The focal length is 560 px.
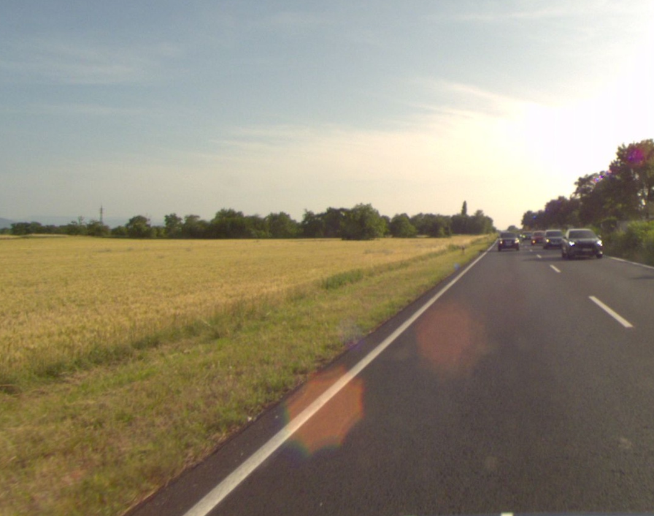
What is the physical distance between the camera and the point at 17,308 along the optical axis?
57.1 ft

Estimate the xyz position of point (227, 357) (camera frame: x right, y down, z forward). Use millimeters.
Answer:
(-1251, 1464, 9206)

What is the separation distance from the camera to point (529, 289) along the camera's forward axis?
47.8 feet

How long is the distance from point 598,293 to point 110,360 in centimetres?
1037

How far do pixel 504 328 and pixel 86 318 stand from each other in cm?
1011

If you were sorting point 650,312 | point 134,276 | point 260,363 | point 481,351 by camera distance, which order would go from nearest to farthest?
point 481,351
point 260,363
point 650,312
point 134,276

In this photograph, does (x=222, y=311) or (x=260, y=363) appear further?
(x=222, y=311)

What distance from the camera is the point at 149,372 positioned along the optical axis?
1013cm

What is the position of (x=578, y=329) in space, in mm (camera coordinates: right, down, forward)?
(4110, 1211, 8477)

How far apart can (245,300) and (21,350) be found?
19.7 feet

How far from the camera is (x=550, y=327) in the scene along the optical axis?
8794 millimetres

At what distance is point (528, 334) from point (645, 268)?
1432 cm

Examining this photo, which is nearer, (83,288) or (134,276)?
(83,288)

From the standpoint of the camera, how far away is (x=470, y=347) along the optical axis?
310 inches

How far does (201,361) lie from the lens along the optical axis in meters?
9.36

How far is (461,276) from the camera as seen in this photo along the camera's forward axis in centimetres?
2016

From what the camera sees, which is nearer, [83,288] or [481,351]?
[481,351]

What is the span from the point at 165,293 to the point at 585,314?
14.3 meters

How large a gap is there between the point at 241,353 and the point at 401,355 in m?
2.66

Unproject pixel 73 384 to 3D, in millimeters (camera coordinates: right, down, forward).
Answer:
(-3535, 1921, 10355)

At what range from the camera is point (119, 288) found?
937 inches

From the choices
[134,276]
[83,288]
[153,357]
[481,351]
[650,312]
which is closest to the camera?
[481,351]

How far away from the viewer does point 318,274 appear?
26007 mm
